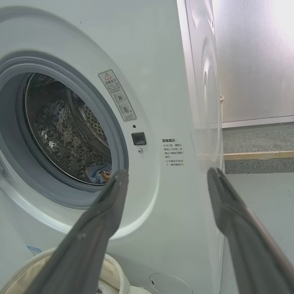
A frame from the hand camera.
Is the spot at pixel (17, 71) in front of the spot at pixel (232, 114), as seen from the camera?
1. No
2. Yes
2
Is distance camera to the spot at pixel (256, 83) smaller than 2 metres?
1. No
2. Yes
2
Tell me the distance from the viewpoint to the spot at pixel (195, 131).
1. 0.295 metres
2. 0.464 metres
3. 0.730 metres
1
Please tell me the depth of the spot at pixel (280, 27) as seen from the camera.
1. 0.995 metres
2. 3.102 metres
3. 1.757 metres
1
